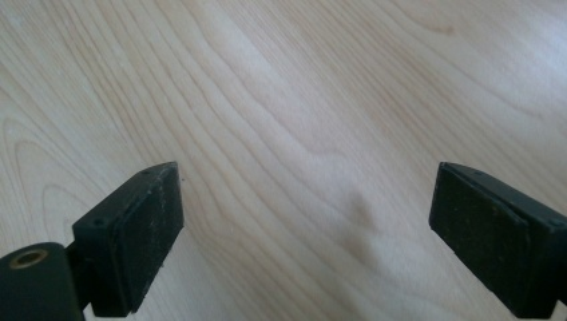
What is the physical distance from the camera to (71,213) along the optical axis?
0.143m

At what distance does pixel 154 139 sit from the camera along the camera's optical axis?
151 millimetres

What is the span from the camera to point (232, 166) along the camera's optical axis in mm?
147

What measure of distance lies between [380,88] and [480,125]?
55 millimetres

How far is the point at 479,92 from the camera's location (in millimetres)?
155

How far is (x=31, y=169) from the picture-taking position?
0.148 m

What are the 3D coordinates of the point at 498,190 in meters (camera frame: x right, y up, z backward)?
(0.054, -0.008, -0.073)

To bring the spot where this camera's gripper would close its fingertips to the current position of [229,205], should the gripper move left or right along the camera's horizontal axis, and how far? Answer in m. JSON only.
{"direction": "left", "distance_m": 0.035}

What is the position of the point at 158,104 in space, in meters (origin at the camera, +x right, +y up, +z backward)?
(-0.067, 0.029, -0.155)

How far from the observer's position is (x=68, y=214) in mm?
143

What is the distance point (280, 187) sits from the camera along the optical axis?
0.475 feet

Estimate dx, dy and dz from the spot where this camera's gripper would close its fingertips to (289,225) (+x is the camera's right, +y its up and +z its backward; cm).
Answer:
(-0.6, -2.5, -2.8)

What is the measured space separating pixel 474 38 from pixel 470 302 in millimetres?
139

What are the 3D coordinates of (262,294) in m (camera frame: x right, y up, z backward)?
(-0.009, -0.062, -0.134)

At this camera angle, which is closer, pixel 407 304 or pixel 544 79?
pixel 407 304

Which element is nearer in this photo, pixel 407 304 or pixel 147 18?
pixel 407 304

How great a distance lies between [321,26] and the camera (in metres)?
0.165

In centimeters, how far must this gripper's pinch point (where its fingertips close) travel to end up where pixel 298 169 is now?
3.4

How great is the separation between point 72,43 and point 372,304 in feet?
0.689

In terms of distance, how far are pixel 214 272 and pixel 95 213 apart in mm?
83

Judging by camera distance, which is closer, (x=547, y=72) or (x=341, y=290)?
(x=341, y=290)

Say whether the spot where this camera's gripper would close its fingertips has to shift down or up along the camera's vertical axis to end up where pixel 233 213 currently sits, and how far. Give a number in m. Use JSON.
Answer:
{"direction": "down", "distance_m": 0.019}

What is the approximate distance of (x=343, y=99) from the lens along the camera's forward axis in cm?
15.5

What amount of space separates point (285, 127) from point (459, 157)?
0.090 meters

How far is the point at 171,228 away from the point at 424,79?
145 millimetres
